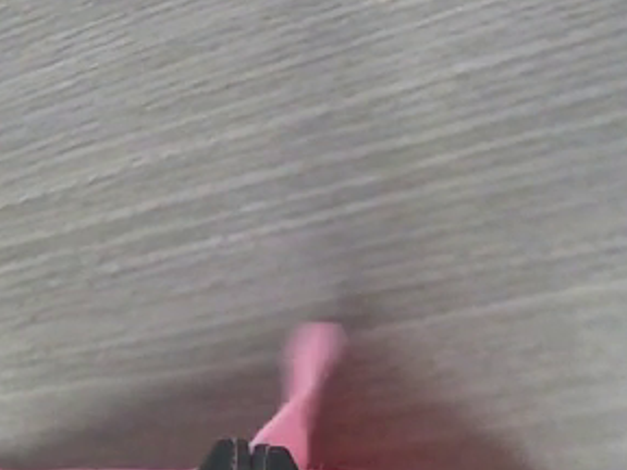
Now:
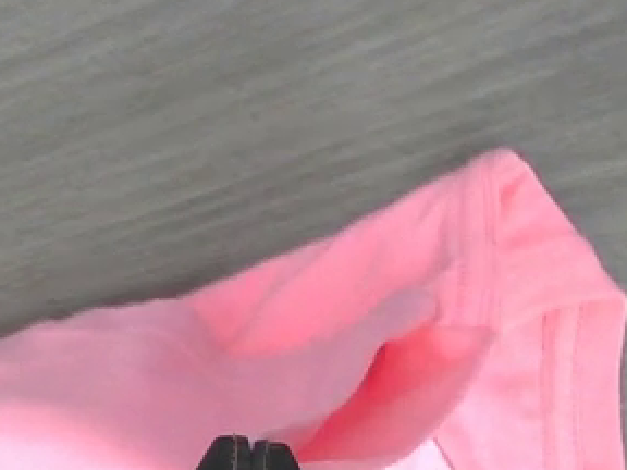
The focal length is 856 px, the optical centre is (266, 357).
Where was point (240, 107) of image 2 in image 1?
out of view
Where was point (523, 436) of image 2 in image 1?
out of view
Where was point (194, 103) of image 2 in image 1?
out of view
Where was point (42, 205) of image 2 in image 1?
out of view
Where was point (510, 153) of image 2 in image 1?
out of view
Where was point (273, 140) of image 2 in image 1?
out of view
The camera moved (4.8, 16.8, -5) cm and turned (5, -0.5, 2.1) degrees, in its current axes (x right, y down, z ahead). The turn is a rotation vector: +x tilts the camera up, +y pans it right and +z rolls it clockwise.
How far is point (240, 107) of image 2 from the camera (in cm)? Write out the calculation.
Same point in image 1: out of view, so can't triangulate
Depth: about 27.9 cm
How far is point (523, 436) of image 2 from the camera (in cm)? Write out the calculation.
Same point in image 1: out of view, so can't triangulate
Depth: about 26.6 cm
